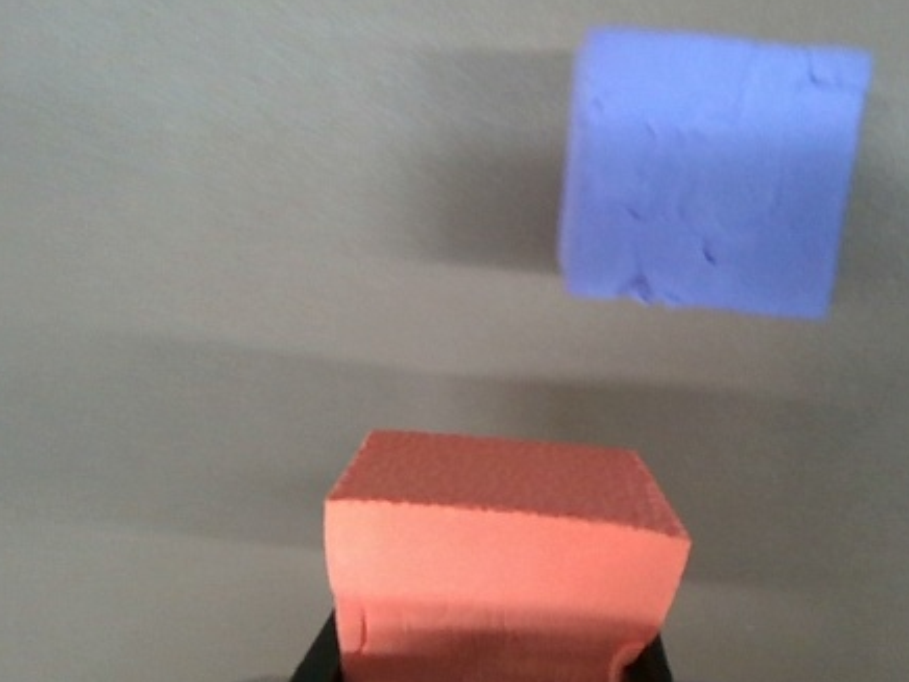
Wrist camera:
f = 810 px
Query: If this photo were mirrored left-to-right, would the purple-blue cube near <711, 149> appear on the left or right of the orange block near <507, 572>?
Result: Left
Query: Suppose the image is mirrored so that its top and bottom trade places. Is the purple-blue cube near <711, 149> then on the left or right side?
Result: Right
